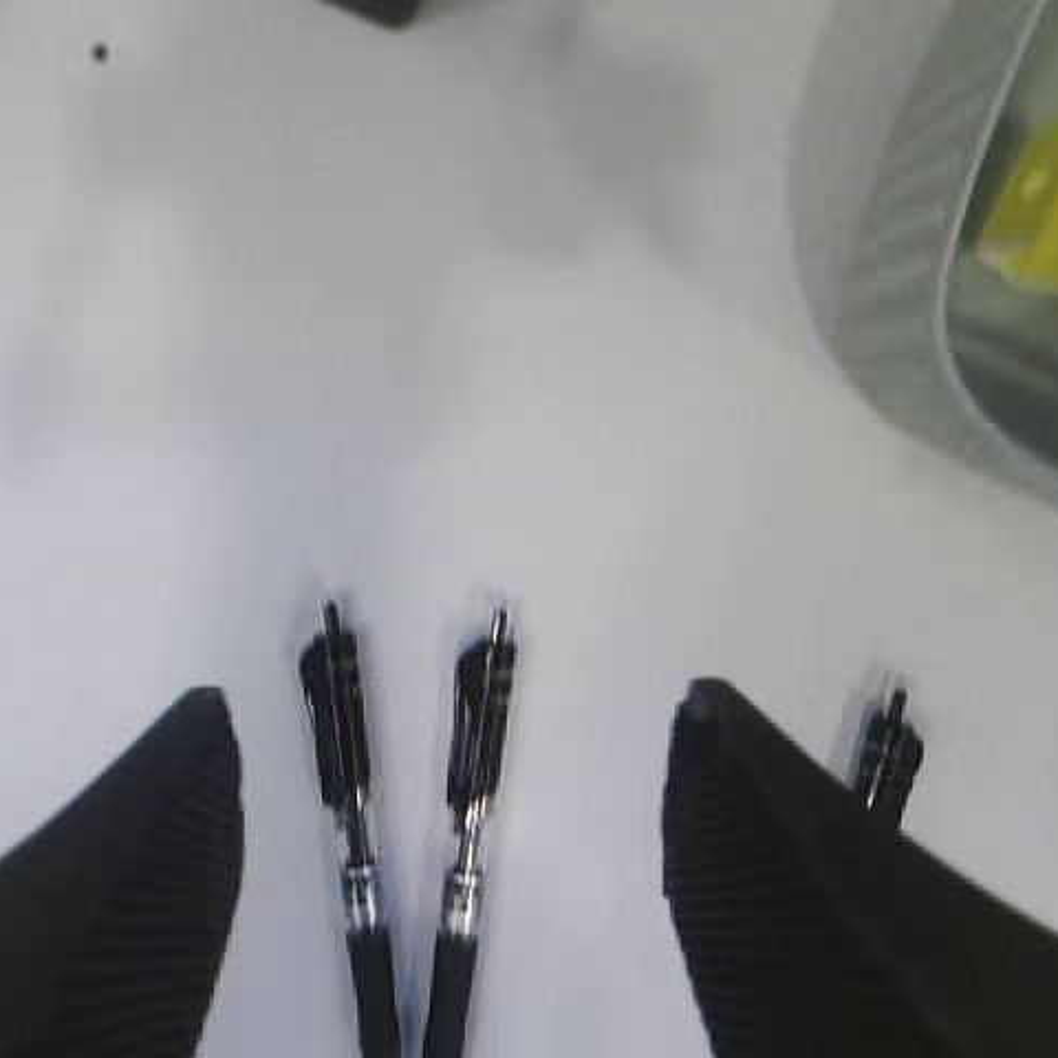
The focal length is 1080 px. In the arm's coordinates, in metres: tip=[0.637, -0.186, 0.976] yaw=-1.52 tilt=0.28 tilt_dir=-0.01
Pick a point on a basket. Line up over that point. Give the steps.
Basket: at (887, 245)
Where the gripper would land: (425, 485)
Gap right in the image ~ 0.107 m
Gap up in the image ~ 0.061 m
Image right, in the arm's axes = (cos(yaw), sin(yaw)) = (cos(-1.52), sin(-1.52)) = (0.051, -0.999)
Image up, in the arm's axes = (-sin(yaw), cos(yaw)) = (0.999, 0.051)
Move = gap right * image right + gap up * image up = 0.107 * (0.051, -0.999) + 0.061 * (0.999, 0.051) = (0.066, -0.104) m
Goal = tip + move = (0.637, -0.186) + (0.066, -0.104) = (0.703, -0.290) m
Distance to move = sqrt(0.066**2 + (-0.104)**2) = 0.123 m
Lined up before the move (within 0.02 m)? 0.123 >= 0.02, so no
